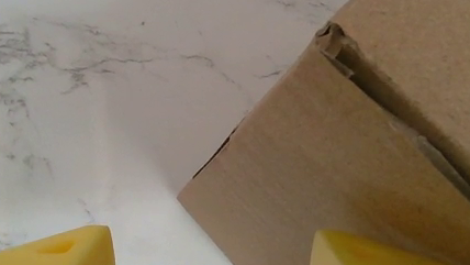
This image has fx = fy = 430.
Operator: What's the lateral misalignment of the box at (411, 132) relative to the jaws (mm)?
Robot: right: 32 millimeters
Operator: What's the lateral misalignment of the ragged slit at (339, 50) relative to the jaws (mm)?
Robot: right: 21 millimeters
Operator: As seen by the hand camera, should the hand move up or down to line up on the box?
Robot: up
